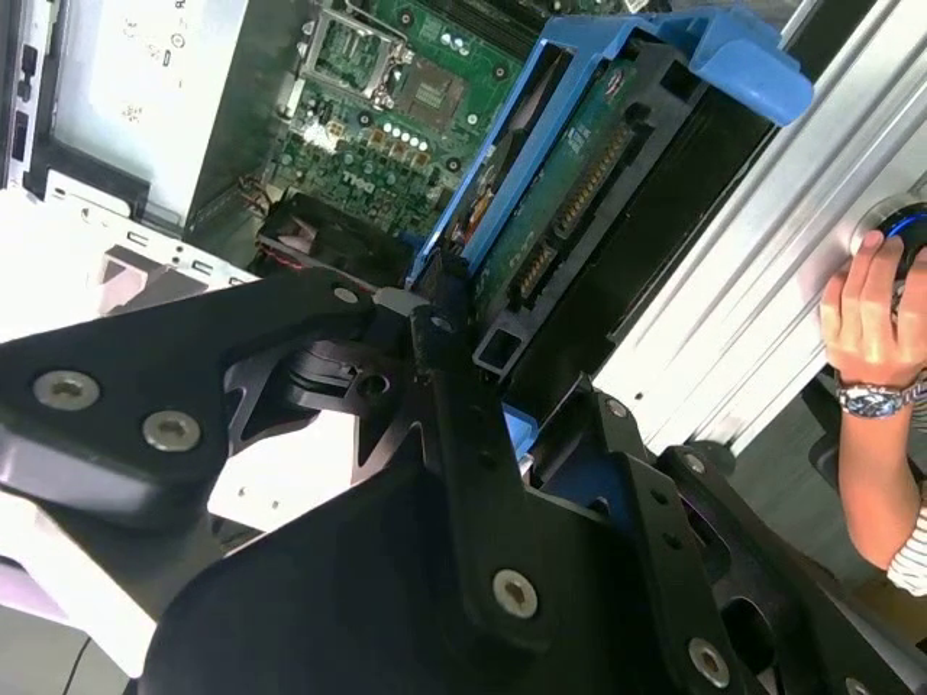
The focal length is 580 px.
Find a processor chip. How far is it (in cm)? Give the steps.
Location: (429, 97)
Endpoints: (404, 81), (457, 108)
Span in the image = sqrt((457 - 404)^2 + (108 - 81)^2) = 59 px
Actual span: about 4.3 cm
Depth = focal length * actual span / span in the image = 580 * 4.3 / 59 = 42.3 cm
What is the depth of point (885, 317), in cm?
45.5
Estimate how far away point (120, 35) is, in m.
0.281
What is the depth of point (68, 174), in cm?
30.5
